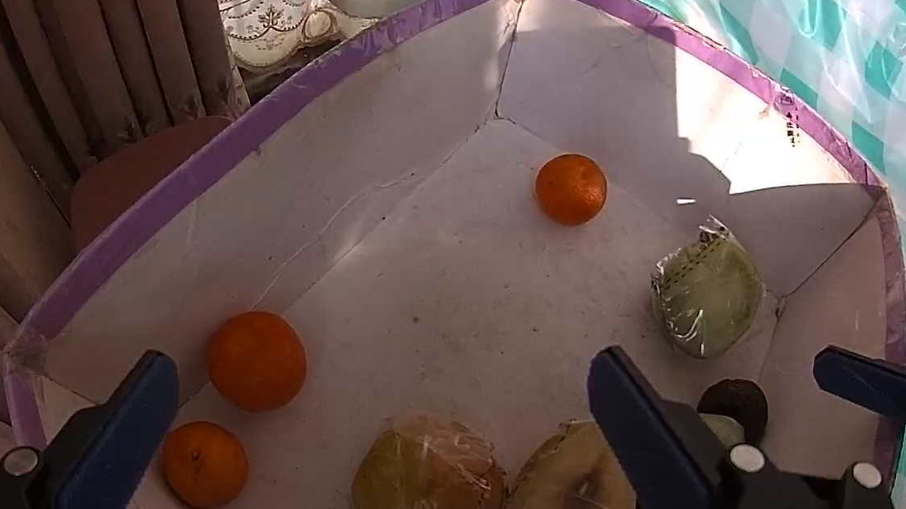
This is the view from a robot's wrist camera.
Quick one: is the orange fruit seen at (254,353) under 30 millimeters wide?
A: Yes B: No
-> B
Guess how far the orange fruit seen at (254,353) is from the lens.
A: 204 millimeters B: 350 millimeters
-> A
